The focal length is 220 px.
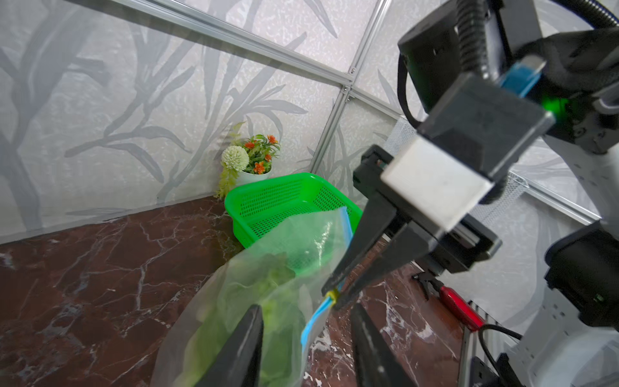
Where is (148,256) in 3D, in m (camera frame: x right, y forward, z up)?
(-0.313, 0.426, -0.118)

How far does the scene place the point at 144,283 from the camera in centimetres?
38.6

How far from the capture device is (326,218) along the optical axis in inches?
7.90

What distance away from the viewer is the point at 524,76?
0.264 ft

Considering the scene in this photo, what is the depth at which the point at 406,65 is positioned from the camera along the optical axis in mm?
172

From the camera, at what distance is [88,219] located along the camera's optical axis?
436 mm

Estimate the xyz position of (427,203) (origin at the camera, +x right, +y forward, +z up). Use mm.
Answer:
(44, 80, -4)

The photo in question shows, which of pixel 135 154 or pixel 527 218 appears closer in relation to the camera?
pixel 135 154

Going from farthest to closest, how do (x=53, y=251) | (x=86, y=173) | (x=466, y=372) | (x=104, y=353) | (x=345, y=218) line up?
1. (x=466, y=372)
2. (x=86, y=173)
3. (x=53, y=251)
4. (x=104, y=353)
5. (x=345, y=218)

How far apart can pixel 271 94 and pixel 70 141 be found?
1.429 ft

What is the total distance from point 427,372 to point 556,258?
33.1cm

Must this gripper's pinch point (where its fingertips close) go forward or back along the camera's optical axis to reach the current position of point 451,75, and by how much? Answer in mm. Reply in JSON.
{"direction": "forward", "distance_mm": 55}

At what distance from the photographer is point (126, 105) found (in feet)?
1.317

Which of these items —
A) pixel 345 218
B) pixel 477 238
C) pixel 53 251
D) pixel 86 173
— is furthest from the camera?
pixel 86 173

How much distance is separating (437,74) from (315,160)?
2.712ft

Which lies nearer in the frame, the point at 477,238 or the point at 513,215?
the point at 477,238

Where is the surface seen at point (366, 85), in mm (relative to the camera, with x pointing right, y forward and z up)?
(216, 803, 370)

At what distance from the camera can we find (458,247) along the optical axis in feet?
0.496

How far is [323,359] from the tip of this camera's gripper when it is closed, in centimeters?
39.3

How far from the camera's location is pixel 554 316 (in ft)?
1.026

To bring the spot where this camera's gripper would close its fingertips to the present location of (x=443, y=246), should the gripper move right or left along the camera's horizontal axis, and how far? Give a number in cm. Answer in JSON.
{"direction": "right", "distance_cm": 9.5}

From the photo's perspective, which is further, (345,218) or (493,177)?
(345,218)

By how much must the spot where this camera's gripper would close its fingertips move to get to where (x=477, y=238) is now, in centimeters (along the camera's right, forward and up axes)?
(10.8, 4.3, 2.3)

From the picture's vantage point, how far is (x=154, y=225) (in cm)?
48.1

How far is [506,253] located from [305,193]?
2.040 ft

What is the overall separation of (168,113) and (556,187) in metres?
0.930

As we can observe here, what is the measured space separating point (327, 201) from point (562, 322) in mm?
543
